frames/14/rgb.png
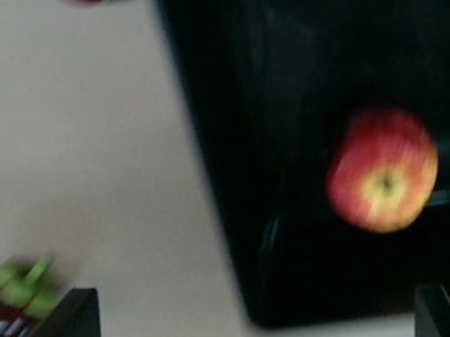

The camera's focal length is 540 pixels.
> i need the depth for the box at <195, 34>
~28.7 cm
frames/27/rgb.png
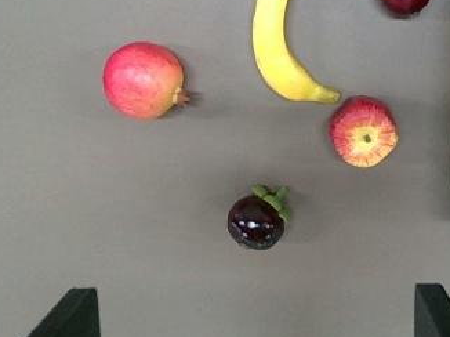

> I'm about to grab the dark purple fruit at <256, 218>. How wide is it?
~6.3 cm
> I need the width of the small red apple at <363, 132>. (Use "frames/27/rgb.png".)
~6.6 cm
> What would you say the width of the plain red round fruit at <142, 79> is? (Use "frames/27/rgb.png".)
~8.0 cm
